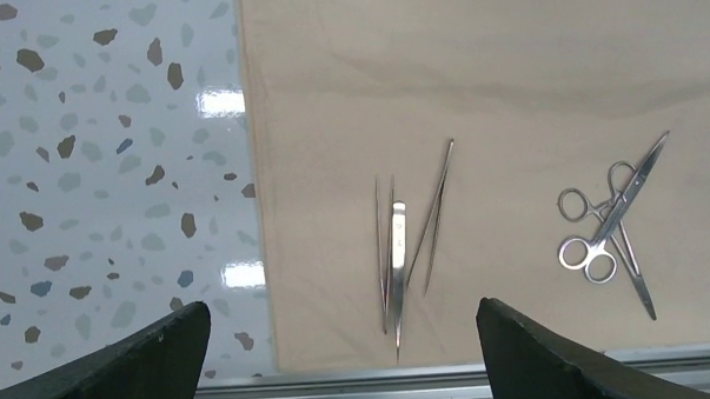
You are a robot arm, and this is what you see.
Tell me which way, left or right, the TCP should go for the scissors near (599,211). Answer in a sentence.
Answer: With the gripper as reference, the scissors near (599,211) sits to the right.
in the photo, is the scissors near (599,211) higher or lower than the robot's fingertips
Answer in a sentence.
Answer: In the photo, the scissors near (599,211) appears higher than the robot's fingertips.
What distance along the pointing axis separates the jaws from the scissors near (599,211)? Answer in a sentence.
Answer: Only counting the approach direction, the scissors near (599,211) is forward of the fingertip plane by 185 millimetres.
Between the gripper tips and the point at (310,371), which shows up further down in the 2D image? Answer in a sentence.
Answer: The point at (310,371) is further down in the 2D image.
